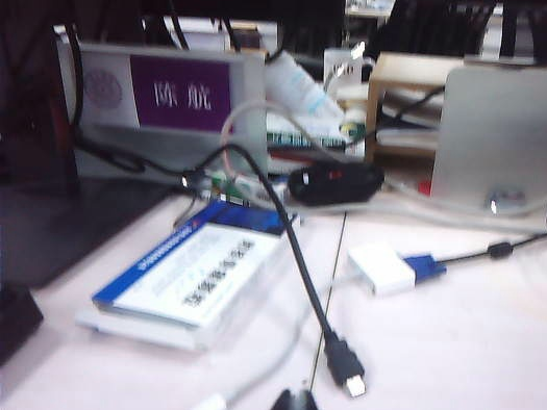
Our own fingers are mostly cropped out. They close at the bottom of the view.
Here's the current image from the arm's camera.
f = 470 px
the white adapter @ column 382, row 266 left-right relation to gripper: right
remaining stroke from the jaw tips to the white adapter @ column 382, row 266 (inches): 11
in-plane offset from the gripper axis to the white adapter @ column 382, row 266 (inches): 2 right, 6 down
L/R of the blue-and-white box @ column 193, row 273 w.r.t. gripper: left
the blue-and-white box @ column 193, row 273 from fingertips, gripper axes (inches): 5 left, 6 down, 10 forward
